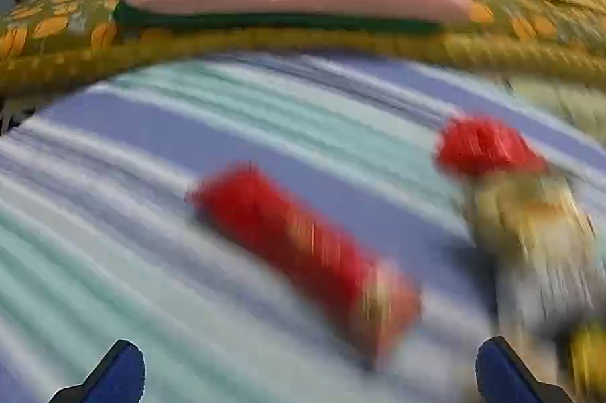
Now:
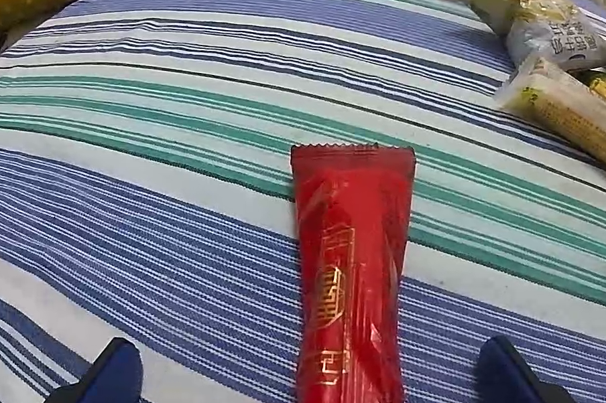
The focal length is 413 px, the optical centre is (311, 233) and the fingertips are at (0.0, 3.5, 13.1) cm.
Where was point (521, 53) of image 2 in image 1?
[506, 296]
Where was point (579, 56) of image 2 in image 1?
[567, 310]
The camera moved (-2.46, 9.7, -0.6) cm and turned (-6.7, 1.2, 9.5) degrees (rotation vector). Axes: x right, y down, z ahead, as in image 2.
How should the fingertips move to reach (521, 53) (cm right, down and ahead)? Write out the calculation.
In image 1: (506, 296)
Lens distortion: too large to triangulate
Estimated depth ≈ 19.4 cm
Right of the camera ≈ 11.8 cm
Down from the camera ≈ -10.1 cm
Offset = (right, down, depth) - fingertips = (11.8, -10.1, 19.4) - (0.0, 3.5, 13.1) = (11.8, -13.6, 6.3) cm
Would closing now pinch that exact spot? no
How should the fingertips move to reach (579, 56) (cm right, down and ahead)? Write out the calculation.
In image 1: (567, 310)
Lens distortion: too large to triangulate
Estimated depth ≈ 18.5 cm
Right of the camera ≈ 15.6 cm
Down from the camera ≈ -10.3 cm
Offset = (right, down, depth) - fingertips = (15.6, -10.3, 18.5) - (0.0, 3.5, 13.1) = (15.6, -13.8, 5.4) cm
Would closing now pinch that exact spot? no
